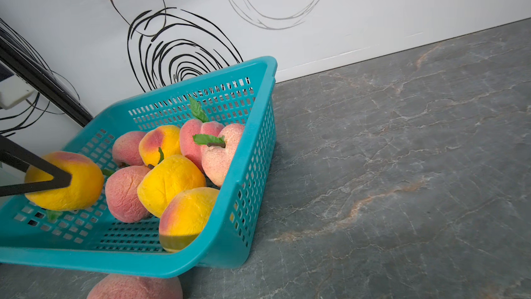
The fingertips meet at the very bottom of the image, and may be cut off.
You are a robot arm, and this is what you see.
Tell me whether the turquoise basket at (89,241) is left or right of the end effector.

left

how much the gripper must go left-right, up-down and front-back for touching the green leaf at (198,112)? [inches] Number only. Use signs: + is right and up and forward.

[-5.2, +0.5, +9.9]

Distance, please: fingertips to the pink peach at (126,208). [inches] Number only.

11.3

What's the camera's distance to the turquoise basket? [inches] Number only.

12.9

